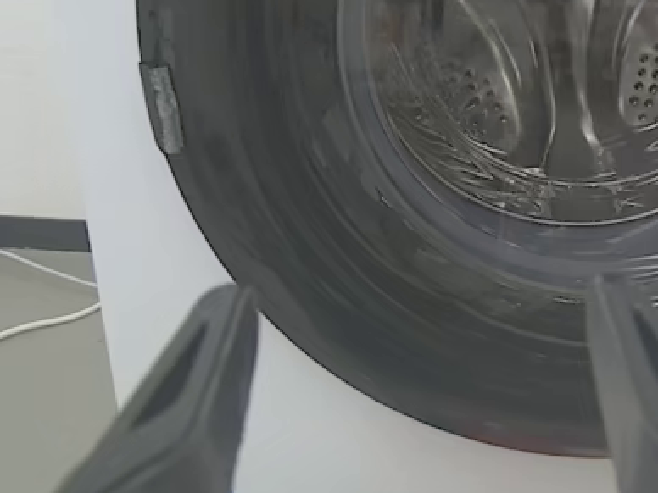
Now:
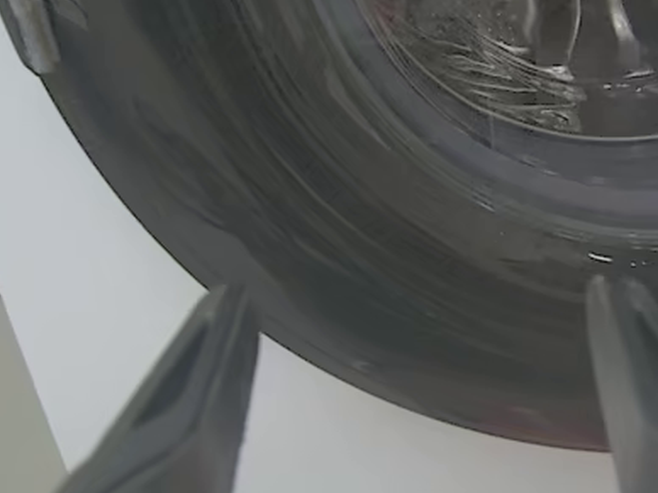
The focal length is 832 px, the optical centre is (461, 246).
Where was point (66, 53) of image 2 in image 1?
[188, 142]
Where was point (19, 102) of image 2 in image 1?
[147, 174]
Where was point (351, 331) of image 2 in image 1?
[359, 346]
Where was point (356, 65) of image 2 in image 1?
[376, 158]
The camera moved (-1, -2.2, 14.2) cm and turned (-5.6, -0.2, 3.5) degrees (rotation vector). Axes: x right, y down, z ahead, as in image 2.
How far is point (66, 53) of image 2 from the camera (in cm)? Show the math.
In image 1: (188, 142)
Lens distortion: small
Without the rotation = (188, 142) rotated by (5.6, 0.2, -3.5) degrees = (178, 76)
Shift in x = 178 − 66 = 112 px
Pixels from centre = 178 − 461 = -283 px
Depth = (focal length × move right − pixels from centre × move ahead) / shift = (832 × (-1) − (-283) × 14.2) / 112 = (-832 − (-4018.6)) / 112 = 3186.6 / 112 = 28.5 cm
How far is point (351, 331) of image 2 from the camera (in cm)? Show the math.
In image 1: (359, 346)
Lens distortion: small
Without the rotation = (359, 346) rotated by (5.6, 0.2, -3.5) degrees = (366, 270)
Shift in y = 270 − 331 = -61 px
Pixels from centre = 270 − 246 = 24 px
Depth = (focal length × move down − pixels from centre × move ahead) / shift = (832 × (-2.2) − 24 × 14.2) / (-61) = (-1830.4 − 340.8) / (-61) = -2171.2 / (-61) = 35.6 cm
